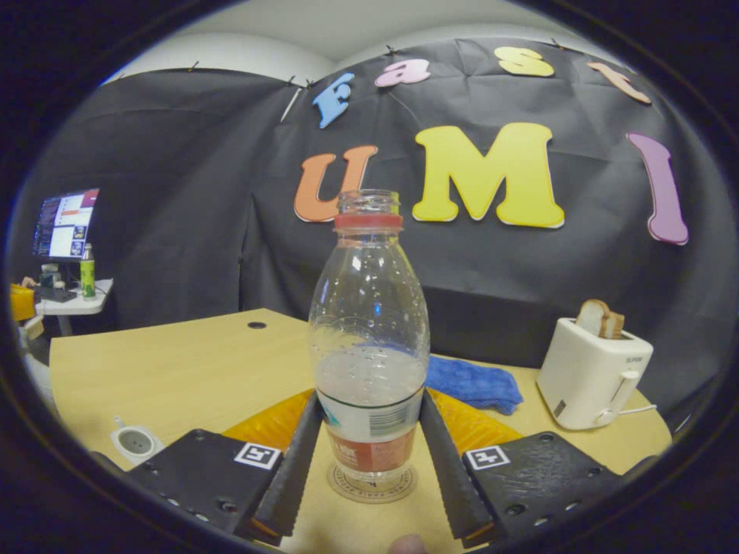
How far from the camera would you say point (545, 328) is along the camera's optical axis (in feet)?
1.378

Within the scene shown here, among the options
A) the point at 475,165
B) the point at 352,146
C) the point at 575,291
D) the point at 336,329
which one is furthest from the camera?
the point at 352,146

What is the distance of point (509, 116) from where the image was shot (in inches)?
17.52

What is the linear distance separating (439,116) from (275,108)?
112.7 centimetres

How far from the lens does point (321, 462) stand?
0.196 metres

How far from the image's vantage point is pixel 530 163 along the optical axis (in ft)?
1.389

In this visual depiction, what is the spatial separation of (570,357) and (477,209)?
40.1 centimetres

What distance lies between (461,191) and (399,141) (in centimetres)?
29.9

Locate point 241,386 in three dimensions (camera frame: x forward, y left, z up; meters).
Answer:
(0.334, 0.216, -0.206)

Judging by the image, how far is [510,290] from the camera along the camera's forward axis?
18.07 inches

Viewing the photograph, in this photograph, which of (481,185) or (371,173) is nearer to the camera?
(481,185)

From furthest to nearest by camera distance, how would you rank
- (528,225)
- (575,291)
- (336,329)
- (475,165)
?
1. (475,165)
2. (528,225)
3. (575,291)
4. (336,329)

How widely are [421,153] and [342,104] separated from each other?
0.609 m

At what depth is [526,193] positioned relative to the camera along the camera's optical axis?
43.7 cm

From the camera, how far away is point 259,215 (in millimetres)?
1029

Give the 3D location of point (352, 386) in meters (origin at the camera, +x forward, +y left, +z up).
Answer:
(0.100, 0.008, -0.055)

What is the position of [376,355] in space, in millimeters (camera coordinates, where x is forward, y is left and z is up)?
(99, -3, -38)

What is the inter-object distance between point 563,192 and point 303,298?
854 millimetres

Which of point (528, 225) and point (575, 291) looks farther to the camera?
point (528, 225)

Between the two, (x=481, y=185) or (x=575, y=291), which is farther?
(x=481, y=185)

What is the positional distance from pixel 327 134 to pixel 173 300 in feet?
3.446

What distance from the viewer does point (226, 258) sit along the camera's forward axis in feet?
3.344

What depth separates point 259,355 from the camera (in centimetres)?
48.3
